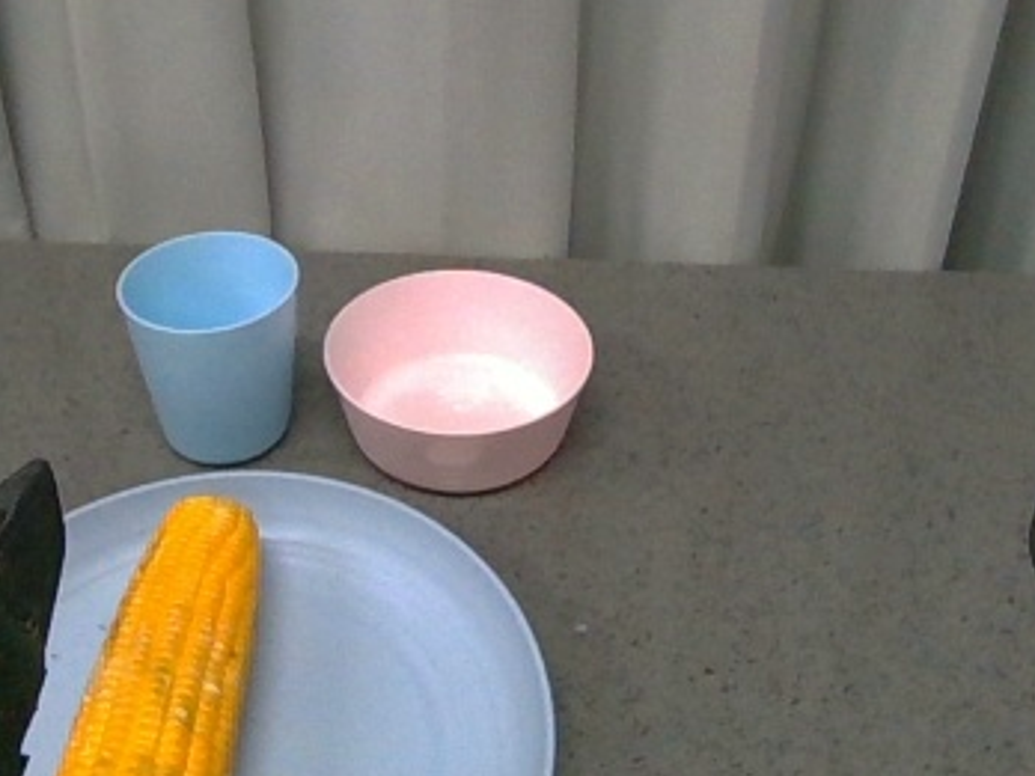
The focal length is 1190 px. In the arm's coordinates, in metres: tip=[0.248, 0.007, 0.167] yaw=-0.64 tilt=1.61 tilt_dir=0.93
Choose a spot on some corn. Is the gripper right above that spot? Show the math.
Corn: pixel (153, 703)
Where the gripper would land: below the image
Gap right in the image ~ -0.098 m
Gap up in the image ~ 0.174 m
Image right, in the arm's axes = (cos(yaw), sin(yaw)) = (cos(-0.64), sin(-0.64)) = (0.802, -0.597)
Image up, in the arm's axes = (-sin(yaw), cos(yaw)) = (0.597, 0.802)
Move = gap right * image right + gap up * image up = -0.098 * (0.802, -0.597) + 0.174 * (0.597, 0.802) = (0.025, 0.198) m
Goal = tip + move = (0.248, 0.007) + (0.025, 0.198) = (0.273, 0.205) m
Length of the move = sqrt(0.025**2 + 0.198**2) = 0.200 m
Lined up (within 0.02 m)? 0.200 >= 0.02, so no
